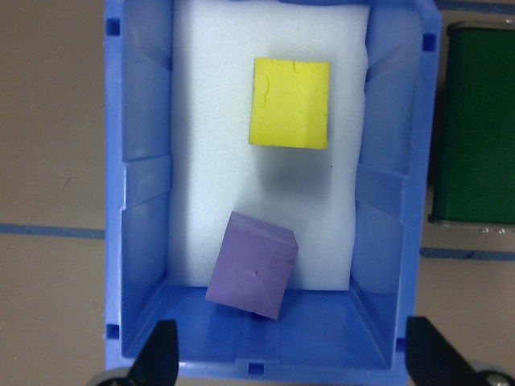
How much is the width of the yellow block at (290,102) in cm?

5.5 cm

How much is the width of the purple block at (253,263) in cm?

5.7 cm

